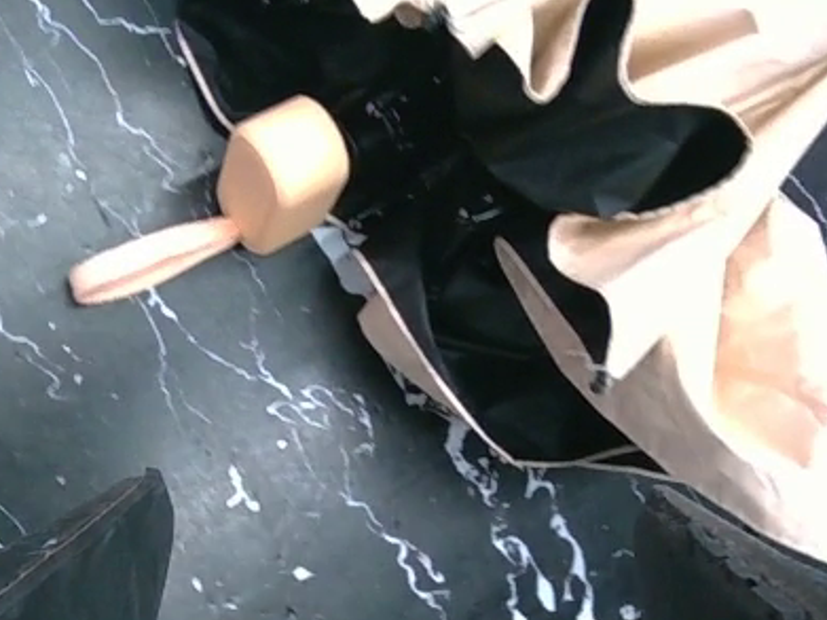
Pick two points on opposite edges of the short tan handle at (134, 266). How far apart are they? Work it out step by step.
Physical span ≈ 5.2 cm
Endpoints: (70, 291), (239, 228)
Span in pixels = √((239 - 70)² + (291 - 228)²) = 180 px
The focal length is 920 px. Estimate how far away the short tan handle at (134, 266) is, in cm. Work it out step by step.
Depth = focal length × physical span / span in pixels = 920 × 5.2 / 180 = 26.6 cm
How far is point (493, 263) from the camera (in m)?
0.279
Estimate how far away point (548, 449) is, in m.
0.294
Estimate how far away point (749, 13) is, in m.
0.214
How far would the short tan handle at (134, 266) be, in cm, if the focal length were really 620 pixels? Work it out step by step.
Depth = focal length × physical span / span in pixels = 620 × 5.2 / 180 = 17.9 cm
